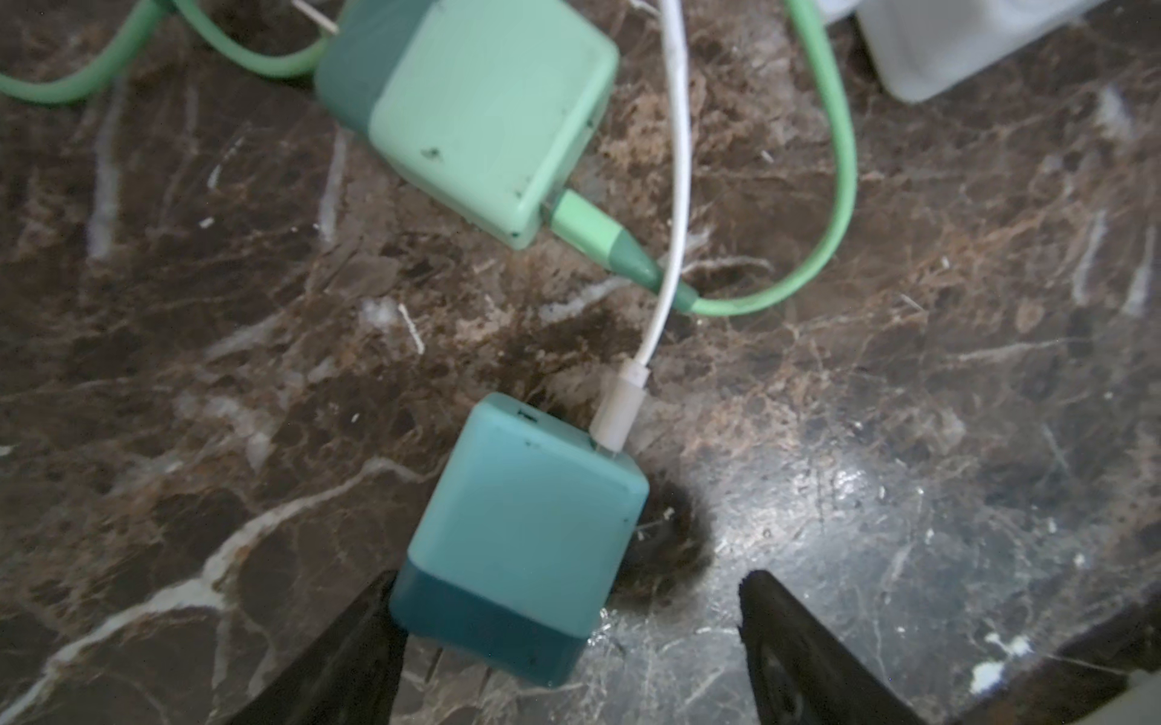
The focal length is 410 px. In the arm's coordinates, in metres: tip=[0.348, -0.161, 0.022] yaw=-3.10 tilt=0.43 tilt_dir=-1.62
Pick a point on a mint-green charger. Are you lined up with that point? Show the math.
Mint-green charger: at (496, 107)
Going straight down, the gripper lands at: (571, 597)
Gap right in the picture: about -0.014 m
Gap up in the picture: about 0.096 m
Picture right, in the arm's axes = (cos(yaw), sin(yaw)) = (cos(-3.10), sin(-3.10)) = (-0.999, -0.042)
Picture up, in the arm's axes = (-sin(yaw), cos(yaw)) = (0.042, -0.999)
Move = gap right * picture right + gap up * picture up = -0.014 * (-0.999, -0.042) + 0.096 * (0.042, -0.999) = (0.018, -0.095) m
Target = tip + move = (0.348, -0.161) + (0.018, -0.095) = (0.366, -0.256) m
Distance to move = sqrt(0.018^2 + (-0.095)^2) = 0.097 m
Lined up (within 0.02 m)? 0.097 >= 0.02, so no
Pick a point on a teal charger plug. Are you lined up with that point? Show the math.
Teal charger plug: at (528, 521)
Going straight down, the gripper lands at: (571, 597)
Gap right in the picture: about -0.009 m
Gap up in the picture: about 0.022 m
Picture right, in the arm's axes = (cos(yaw), sin(yaw)) = (cos(-3.10), sin(-3.10)) = (-0.999, -0.042)
Picture up, in the arm's axes = (-sin(yaw), cos(yaw)) = (0.042, -0.999)
Move = gap right * picture right + gap up * picture up = -0.009 * (-0.999, -0.042) + 0.022 * (0.042, -0.999) = (0.010, -0.022) m
Target = tip + move = (0.348, -0.161) + (0.010, -0.022) = (0.358, -0.183) m
Distance to move = sqrt(0.010^2 + (-0.022)^2) = 0.024 m
Lined up (within 0.02 m)? 0.024 >= 0.02, so no
